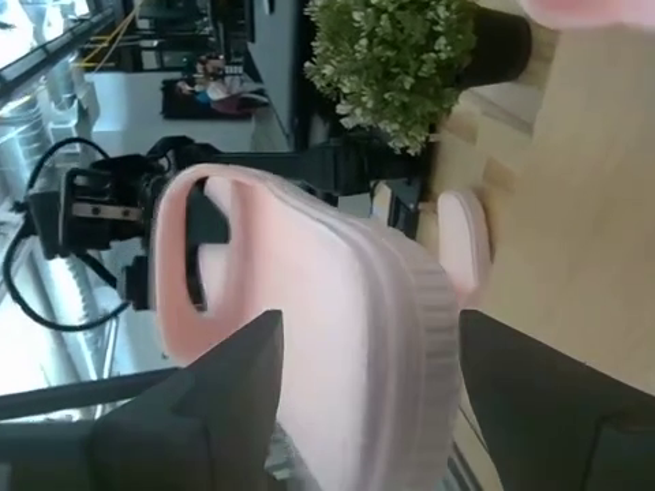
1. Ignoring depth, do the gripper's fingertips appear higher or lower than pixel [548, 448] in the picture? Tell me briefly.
In the picture, the gripper's fingertips appear higher than pixel [548, 448].
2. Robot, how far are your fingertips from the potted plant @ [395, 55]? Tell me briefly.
From the end effector fingertips to the potted plant @ [395, 55] it is 324 millimeters.
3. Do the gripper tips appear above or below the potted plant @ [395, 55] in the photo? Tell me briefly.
In the photo, the gripper tips are below the potted plant @ [395, 55].
